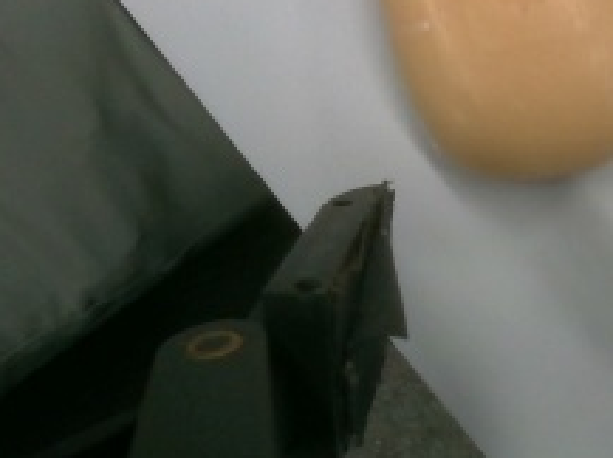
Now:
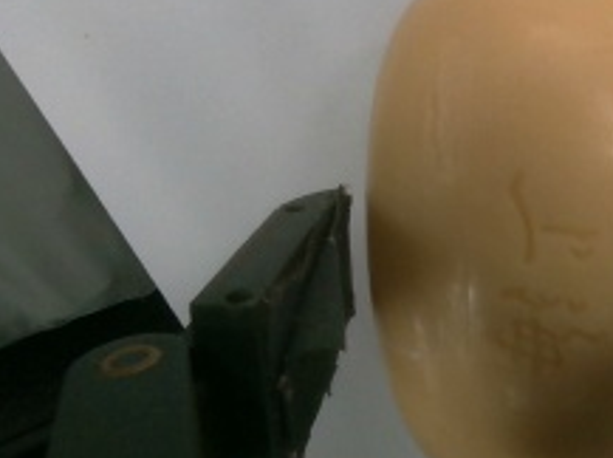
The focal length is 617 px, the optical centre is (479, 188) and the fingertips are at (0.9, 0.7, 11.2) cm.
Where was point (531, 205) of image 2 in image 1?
out of view
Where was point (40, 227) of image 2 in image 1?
[71, 177]
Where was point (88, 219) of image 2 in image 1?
[116, 161]
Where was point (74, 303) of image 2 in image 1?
[104, 269]
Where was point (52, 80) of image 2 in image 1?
out of view
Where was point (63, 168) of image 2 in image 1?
[90, 103]
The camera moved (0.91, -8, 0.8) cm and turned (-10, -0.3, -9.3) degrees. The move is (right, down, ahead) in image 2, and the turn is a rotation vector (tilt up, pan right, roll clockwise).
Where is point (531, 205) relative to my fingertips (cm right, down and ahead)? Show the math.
Match in image 1: out of view, so can't triangulate
Depth ~ 7.6 cm
Right of the camera = (x - centre x) * depth / focal length = (531 - 479) * 7.6 / 617 = 0.6 cm
Down from the camera = (y - centre y) * depth / focal length = (205 - 188) * 7.6 / 617 = 0.2 cm
Offset = (right, down, depth) - fingertips = (0.6, 0.2, 7.6) - (0.9, 0.7, 11.2) = (-0.3, -0.5, -3.6) cm
Between the fingers? maybe
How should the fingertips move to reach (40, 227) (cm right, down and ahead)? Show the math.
Match in image 1: (71, 177)
Lens distortion: small
Without the rotation = (71, 177) rotated by (10, 0.3, 9.3) degrees = (80, 1)
Disparity in y = 1 - 227 = -226 px
Pixels from centre = 1 - 188 = -187 px
Depth = (focal length * move down - pixels from centre * move ahead) / disparity = (617 * (-8) - (-187) * 0.8) / (-226) = (-4936 - (-149.6)) / (-226) = -4786.4 / (-226) = 21.2 cm
Right of the camera = (x - centre x) * depth / focal length = (40 - 479) * 21.2 / 617 = -15.1 cm
Down from the camera = (y - centre y) * depth / focal length = (227 - 188) * 21.2 / 617 = 1.3 cm
Offset = (right, down, depth) - fingertips = (-15.1, 1.3, 21.2) - (0.9, 0.7, 11.2) = (-16.0, 0.6, 10.0) cm
Between the fingers? no
